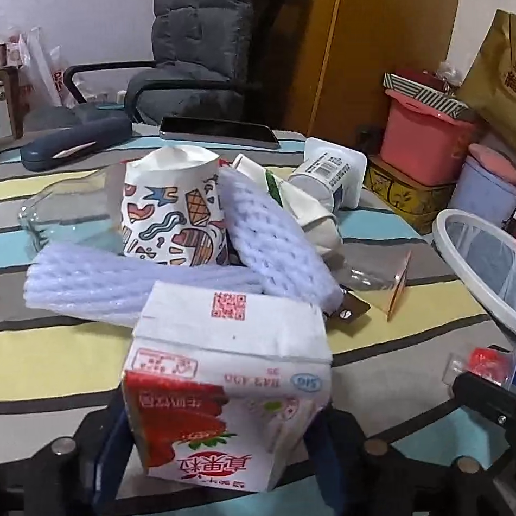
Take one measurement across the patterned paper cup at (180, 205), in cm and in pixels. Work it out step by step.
Physical size ≈ 5.0 cm
Edge pixels: (120, 210), (220, 203)
Size in pixels = √((220 − 120)² + (210 − 203)²) = 100 px
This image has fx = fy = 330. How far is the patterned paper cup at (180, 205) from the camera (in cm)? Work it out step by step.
Distance from the camera = focal length × physical size / size in pixels = 330 × 5.0 / 100 = 16.5 cm
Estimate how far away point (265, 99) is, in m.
0.727
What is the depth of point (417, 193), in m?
0.703
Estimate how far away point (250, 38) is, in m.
0.476
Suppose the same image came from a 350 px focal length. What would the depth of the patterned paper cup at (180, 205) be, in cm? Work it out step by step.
Distance from the camera = focal length × physical size / size in pixels = 350 × 5.0 / 100 = 17.5 cm
